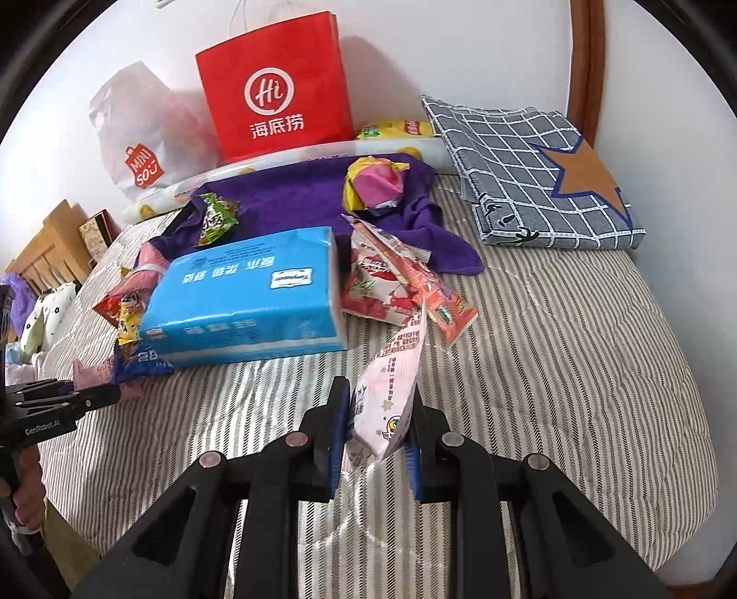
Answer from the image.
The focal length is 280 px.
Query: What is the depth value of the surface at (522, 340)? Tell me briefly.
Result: That's 198 mm.
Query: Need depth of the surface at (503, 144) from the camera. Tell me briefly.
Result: Roughly 330 mm.
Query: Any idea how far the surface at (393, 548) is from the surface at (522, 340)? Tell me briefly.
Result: ~171 mm
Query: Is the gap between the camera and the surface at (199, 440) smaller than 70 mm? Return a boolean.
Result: False
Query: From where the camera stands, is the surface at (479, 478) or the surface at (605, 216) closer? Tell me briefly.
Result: It's the surface at (479, 478).
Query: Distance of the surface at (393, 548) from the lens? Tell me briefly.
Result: Somewhere near 119 mm.
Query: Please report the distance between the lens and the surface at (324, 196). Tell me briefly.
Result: Around 347 mm.
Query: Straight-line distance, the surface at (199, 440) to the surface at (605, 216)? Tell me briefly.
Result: Roughly 476 mm in a straight line.
